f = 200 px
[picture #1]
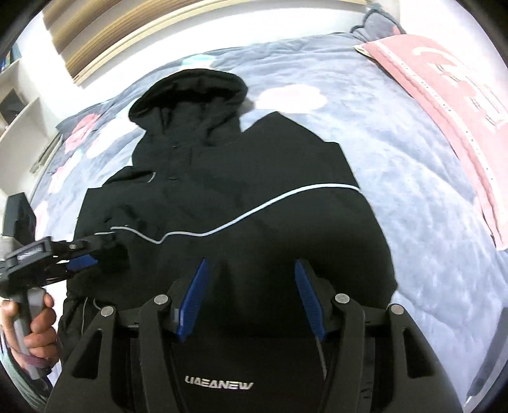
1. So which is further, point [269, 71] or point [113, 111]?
Point [113, 111] is the more distant one.
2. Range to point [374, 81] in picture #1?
About 362 millimeters.
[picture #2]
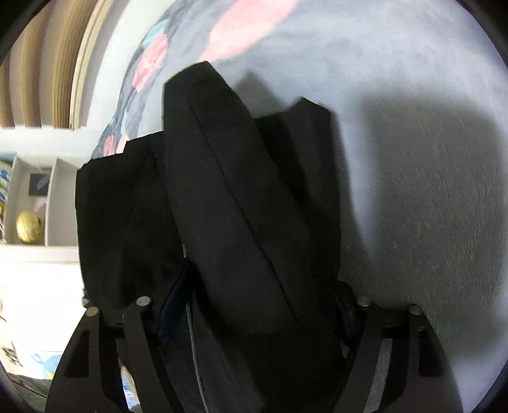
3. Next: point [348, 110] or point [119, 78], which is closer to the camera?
point [348, 110]
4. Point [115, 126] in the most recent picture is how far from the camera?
Its depth is about 646 millimeters.
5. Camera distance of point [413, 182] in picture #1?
Around 222 millimeters.
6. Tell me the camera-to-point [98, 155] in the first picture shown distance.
About 417 millimeters from the camera.
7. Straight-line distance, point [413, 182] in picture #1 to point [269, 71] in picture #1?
That's roughly 468 millimeters.
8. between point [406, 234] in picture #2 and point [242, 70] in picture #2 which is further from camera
Point [242, 70] in picture #2 is further.
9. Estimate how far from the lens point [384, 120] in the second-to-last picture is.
294 millimeters.
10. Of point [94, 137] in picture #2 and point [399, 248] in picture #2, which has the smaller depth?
Point [399, 248] in picture #2, I think.
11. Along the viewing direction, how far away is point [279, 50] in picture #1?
I'd say 507 millimeters.
